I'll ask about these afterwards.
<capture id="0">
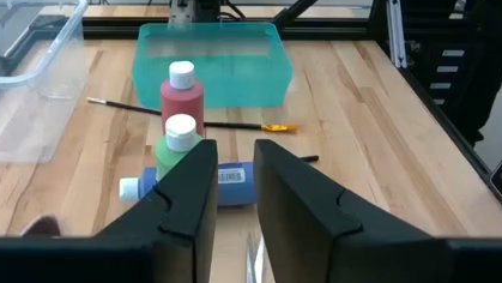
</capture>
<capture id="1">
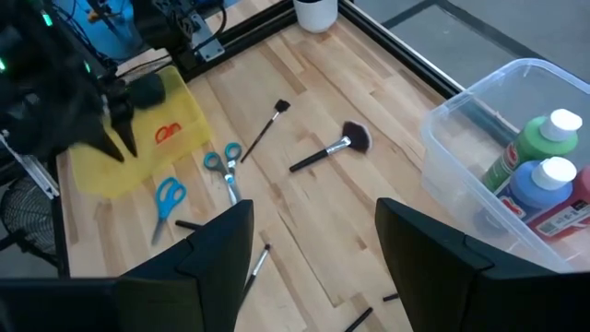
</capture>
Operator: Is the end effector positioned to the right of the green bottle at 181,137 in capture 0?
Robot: Yes.
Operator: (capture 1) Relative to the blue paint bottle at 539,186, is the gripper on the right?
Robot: No.
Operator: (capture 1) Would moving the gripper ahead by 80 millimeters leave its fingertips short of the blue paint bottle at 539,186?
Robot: Yes.
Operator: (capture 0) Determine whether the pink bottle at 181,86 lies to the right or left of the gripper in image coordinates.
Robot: left
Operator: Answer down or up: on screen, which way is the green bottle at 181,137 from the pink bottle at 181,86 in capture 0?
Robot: down
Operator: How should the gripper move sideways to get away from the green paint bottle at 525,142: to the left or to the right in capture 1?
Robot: left
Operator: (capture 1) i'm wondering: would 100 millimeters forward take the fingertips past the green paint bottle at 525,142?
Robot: No.
